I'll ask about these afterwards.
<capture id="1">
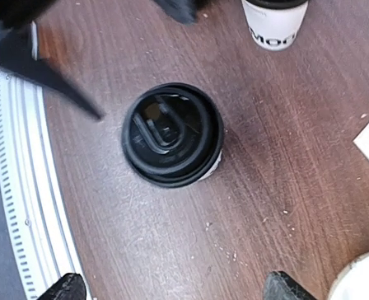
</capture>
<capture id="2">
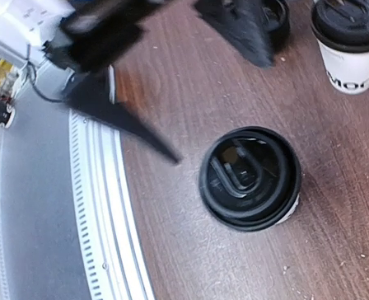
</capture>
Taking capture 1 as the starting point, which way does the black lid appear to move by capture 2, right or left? right
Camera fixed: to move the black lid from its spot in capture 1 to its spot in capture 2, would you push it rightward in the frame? yes
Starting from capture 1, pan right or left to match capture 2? left
